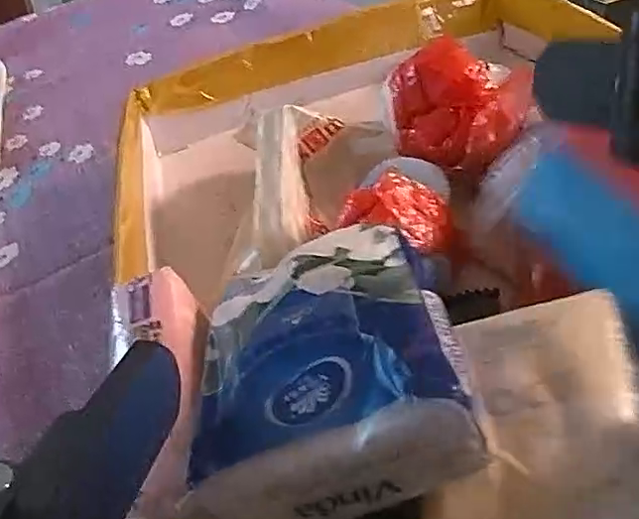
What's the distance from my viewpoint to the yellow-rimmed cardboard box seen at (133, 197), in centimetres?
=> Roughly 24.6 centimetres.
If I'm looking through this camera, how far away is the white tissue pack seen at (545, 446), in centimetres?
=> Somewhere near 11.3 centimetres.
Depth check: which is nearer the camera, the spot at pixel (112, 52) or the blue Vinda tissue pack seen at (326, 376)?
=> The blue Vinda tissue pack seen at (326, 376) is nearer the lens.
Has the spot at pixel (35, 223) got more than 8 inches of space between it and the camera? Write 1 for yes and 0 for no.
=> 1
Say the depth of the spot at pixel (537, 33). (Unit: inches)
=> Maybe 11.9 inches.
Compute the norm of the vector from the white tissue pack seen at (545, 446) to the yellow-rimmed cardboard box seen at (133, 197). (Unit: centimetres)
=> Estimated: 19.1 centimetres.
